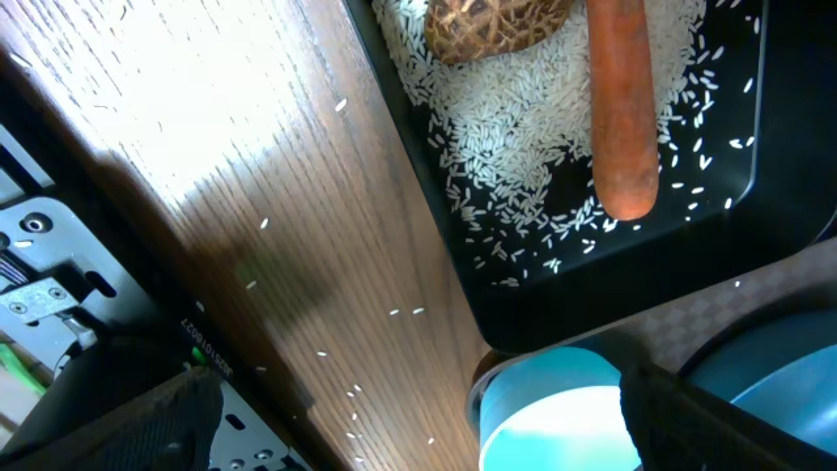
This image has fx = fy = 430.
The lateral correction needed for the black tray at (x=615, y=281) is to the right.
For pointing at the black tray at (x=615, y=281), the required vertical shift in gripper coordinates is down.
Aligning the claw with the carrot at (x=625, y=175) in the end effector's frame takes 3.7 inches to the right and 0.5 inches up.
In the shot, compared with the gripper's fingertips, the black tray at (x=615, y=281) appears higher.
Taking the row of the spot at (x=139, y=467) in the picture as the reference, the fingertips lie above it.
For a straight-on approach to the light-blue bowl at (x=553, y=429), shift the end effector 4.1 inches to the right and 8.4 inches down.
